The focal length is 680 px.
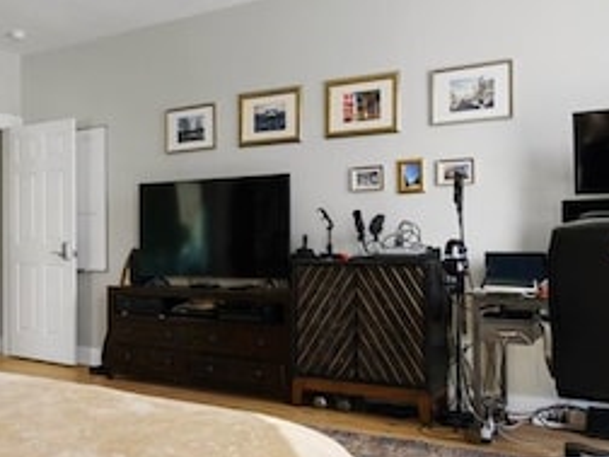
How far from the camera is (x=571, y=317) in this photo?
115 inches

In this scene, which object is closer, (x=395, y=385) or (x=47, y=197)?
(x=395, y=385)

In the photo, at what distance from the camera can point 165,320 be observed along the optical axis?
460 cm

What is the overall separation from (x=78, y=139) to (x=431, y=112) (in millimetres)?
2758

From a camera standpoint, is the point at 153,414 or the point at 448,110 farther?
the point at 448,110

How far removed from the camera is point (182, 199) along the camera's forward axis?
489cm

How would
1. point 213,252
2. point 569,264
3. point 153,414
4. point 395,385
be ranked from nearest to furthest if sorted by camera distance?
point 153,414 < point 569,264 < point 395,385 < point 213,252

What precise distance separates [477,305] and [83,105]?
343 cm

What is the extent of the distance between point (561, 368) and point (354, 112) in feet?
7.19

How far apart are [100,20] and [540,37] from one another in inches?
115

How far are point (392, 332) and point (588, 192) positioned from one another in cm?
121

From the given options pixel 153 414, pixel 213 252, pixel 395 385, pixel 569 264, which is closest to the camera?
pixel 153 414

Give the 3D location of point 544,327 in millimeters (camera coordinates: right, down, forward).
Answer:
(1132, 500, 3791)

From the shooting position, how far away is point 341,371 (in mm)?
4138

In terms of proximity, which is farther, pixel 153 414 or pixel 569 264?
pixel 569 264

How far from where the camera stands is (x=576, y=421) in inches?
161

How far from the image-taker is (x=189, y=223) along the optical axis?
487 cm

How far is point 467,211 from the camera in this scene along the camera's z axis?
14.2ft

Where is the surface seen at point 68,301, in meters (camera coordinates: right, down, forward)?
(-1.91, 0.59, 5.21)

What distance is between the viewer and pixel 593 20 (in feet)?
13.6

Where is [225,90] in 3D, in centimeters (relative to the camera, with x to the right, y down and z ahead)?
(-60, -100, 498)

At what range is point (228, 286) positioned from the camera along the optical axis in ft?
15.9

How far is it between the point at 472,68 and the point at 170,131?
211 cm
